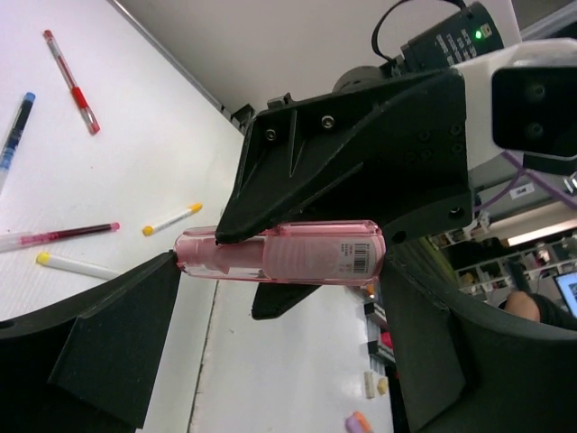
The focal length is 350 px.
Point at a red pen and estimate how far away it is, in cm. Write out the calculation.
Position in the image: (87, 113)
Edge pixels: (46, 31), (96, 132)
Size in the image = sqrt((96 - 46)^2 + (132 - 31)^2) = 113 px
Actual size ≈ 14.8 cm
Distance = focal length * actual size / size in the image = 350 * 14.8 / 113 = 45.8 cm
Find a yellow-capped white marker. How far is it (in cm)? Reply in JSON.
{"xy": [149, 230], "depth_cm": 48.5}
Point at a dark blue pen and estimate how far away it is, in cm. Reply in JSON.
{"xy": [9, 151], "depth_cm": 37.5}
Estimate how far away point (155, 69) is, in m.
0.627
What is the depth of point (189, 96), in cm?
68.1
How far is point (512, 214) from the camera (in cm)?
401.8
